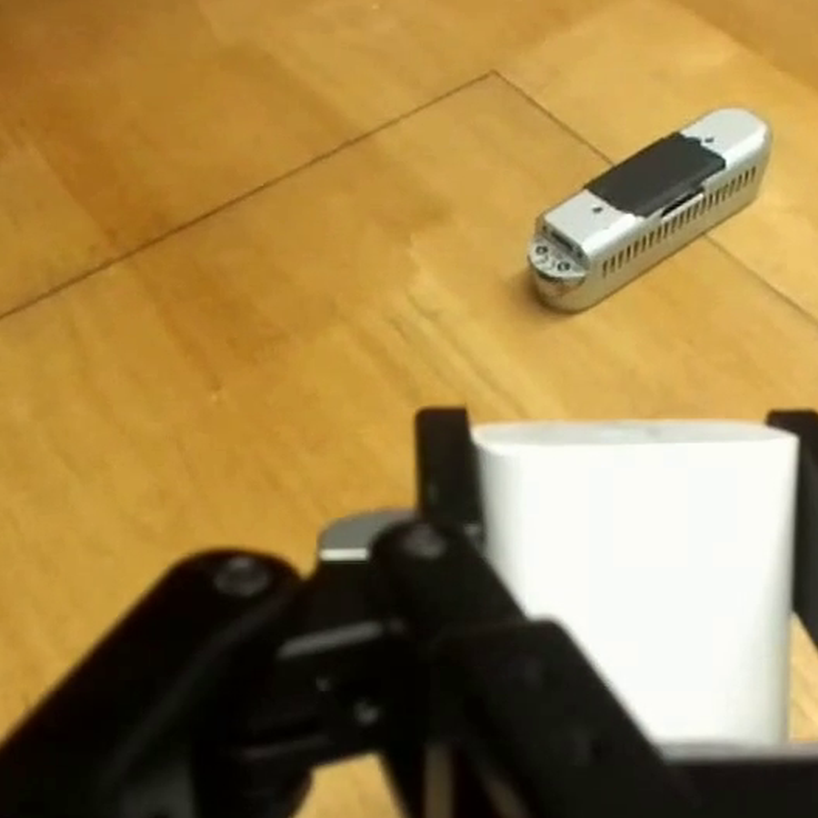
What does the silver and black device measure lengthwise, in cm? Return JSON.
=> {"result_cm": 9}
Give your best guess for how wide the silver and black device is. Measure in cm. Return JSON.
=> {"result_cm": 3}
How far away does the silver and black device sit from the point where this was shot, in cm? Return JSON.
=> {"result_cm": 33}
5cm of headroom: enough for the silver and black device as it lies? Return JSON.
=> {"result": true}
